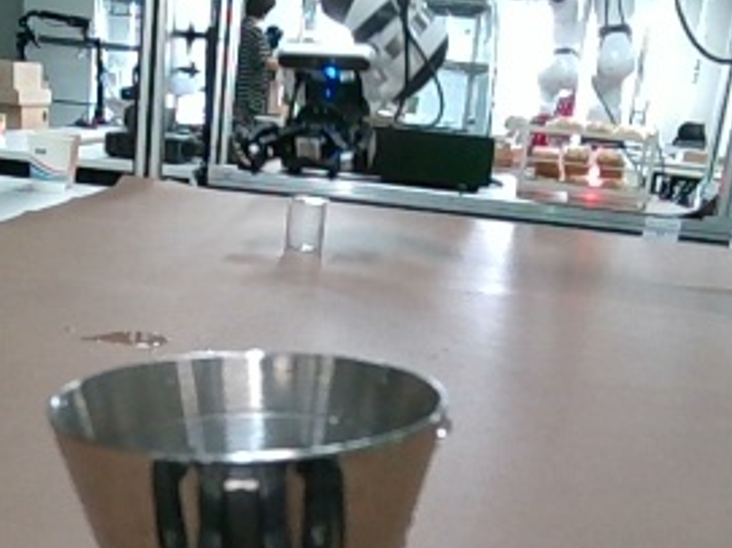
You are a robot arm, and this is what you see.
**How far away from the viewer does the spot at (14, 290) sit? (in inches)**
The spot at (14, 290) sits about 32.3 inches away.

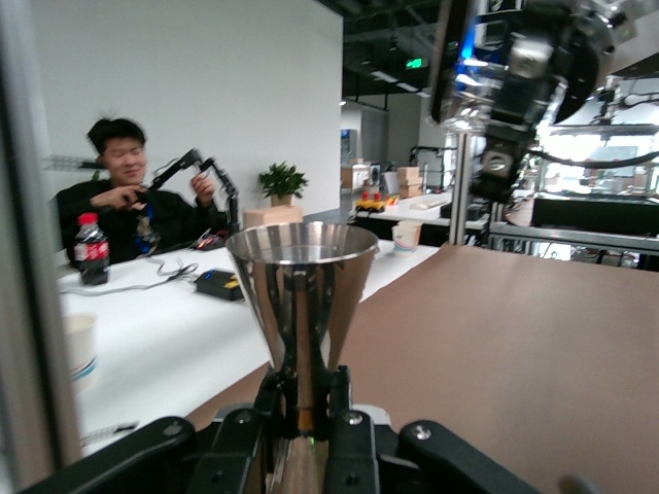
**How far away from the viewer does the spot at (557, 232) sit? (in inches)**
The spot at (557, 232) sits about 65.4 inches away.

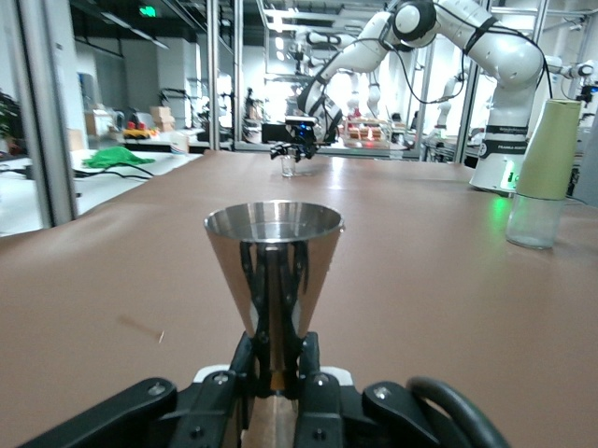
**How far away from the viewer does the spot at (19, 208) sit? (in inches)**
The spot at (19, 208) sits about 27.6 inches away.

